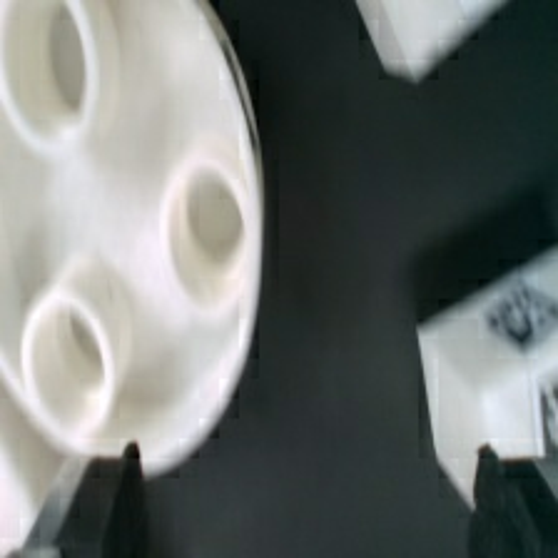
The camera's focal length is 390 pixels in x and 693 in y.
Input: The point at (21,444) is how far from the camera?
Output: around 0.150 metres
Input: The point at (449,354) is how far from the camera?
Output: around 0.154 metres
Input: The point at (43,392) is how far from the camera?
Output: around 0.140 metres
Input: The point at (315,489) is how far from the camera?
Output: around 0.183 metres
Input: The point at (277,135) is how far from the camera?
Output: around 0.155 metres
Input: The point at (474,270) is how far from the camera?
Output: around 0.167 metres
